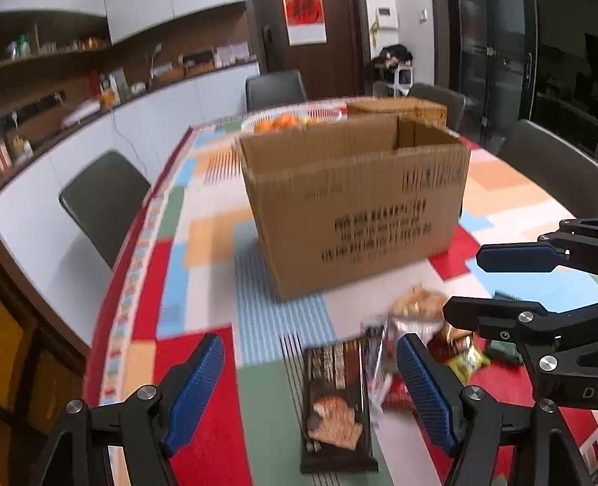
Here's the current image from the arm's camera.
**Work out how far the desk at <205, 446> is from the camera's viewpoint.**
18.7 cm.

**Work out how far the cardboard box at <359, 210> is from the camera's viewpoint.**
25.0 cm.

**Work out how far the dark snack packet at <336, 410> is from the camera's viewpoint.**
18.7 cm.

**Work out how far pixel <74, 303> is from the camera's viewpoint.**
74.9 cm.

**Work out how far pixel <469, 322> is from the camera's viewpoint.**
10.7 cm.

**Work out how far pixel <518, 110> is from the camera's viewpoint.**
109.5 cm.

